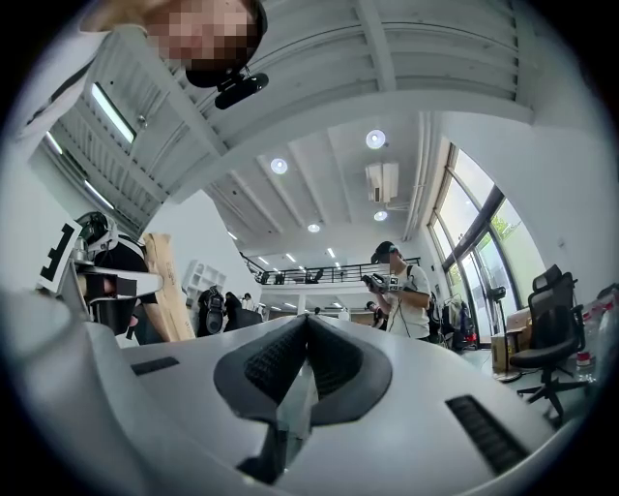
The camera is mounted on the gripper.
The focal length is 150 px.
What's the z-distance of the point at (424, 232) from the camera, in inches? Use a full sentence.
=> From the viewpoint of this photo, the point at (424, 232) is 185.9 inches away.
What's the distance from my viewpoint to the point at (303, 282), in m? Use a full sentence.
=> From the lens, the point at (303, 282) is about 6.866 metres away.
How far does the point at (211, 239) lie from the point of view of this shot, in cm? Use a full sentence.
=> Looking through the camera, the point at (211, 239) is about 339.9 centimetres away.
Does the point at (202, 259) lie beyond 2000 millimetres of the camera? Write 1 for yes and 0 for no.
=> 1
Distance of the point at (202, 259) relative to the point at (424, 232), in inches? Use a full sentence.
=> The point at (424, 232) and the point at (202, 259) are 282.0 inches apart.
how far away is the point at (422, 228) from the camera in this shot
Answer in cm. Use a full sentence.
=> The range from the camera to the point at (422, 228) is 485.0 centimetres.
